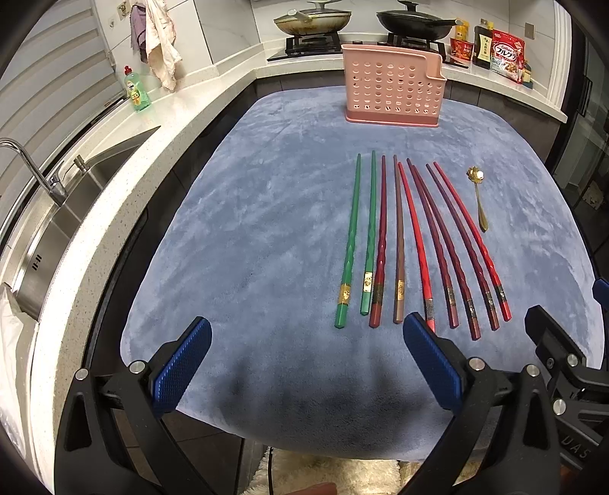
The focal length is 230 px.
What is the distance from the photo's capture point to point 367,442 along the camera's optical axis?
131mm

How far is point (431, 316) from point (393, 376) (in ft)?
0.201

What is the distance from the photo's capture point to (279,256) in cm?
23.6

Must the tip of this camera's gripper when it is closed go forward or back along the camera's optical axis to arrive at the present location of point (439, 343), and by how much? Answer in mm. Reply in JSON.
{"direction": "back", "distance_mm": 51}

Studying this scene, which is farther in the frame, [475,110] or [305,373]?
[475,110]

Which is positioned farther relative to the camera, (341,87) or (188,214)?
(341,87)

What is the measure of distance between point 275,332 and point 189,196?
24.6cm

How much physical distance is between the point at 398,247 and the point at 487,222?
139mm

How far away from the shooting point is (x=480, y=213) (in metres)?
0.233

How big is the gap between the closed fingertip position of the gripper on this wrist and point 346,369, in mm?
83

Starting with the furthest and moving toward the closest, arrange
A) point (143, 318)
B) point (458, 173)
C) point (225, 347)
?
point (458, 173) > point (143, 318) > point (225, 347)

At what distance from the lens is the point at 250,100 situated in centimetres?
63.2

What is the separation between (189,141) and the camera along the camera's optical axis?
0.382 m

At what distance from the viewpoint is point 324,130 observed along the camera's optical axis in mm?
369

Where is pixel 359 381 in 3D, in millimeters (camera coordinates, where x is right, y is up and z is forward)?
(44, -108, 162)

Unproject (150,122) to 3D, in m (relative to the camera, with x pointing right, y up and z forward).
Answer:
(-0.430, 0.346, 0.473)

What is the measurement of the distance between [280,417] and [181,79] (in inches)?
39.05

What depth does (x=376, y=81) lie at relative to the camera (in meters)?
0.304

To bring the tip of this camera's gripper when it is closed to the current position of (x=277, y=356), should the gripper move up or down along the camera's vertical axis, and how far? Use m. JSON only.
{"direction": "down", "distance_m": 0.058}

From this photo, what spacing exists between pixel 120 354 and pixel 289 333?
0.216 metres

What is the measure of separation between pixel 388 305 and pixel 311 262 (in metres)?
0.085

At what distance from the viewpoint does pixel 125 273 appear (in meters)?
0.259

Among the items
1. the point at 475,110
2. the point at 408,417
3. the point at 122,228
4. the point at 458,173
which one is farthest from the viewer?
the point at 475,110

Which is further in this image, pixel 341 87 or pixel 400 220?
pixel 341 87

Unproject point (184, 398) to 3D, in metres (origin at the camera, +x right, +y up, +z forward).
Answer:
(-0.114, -0.142, 0.165)

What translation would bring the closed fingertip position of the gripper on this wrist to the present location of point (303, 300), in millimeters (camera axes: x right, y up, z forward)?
(-1, -13, 77)

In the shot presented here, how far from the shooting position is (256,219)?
10.58 inches
